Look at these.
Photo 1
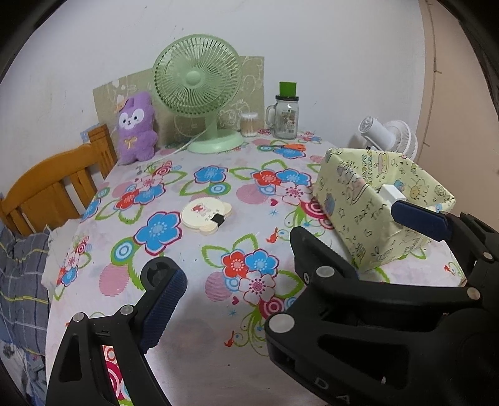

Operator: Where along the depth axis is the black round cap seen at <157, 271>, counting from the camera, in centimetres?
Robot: 21.4
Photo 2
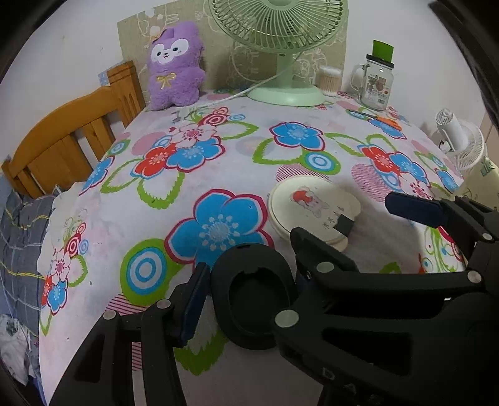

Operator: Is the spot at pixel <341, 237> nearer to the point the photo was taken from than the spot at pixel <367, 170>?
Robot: yes
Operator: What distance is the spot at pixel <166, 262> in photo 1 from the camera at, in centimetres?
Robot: 22.2
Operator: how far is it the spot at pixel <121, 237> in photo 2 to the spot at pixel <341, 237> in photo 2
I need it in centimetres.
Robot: 18.8
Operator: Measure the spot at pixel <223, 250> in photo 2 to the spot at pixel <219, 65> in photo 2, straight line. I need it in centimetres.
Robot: 46.8
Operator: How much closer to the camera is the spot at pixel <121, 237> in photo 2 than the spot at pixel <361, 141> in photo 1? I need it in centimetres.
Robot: 65.6
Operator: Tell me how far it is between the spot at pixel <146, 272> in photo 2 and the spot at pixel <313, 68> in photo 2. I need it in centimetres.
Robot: 56.5
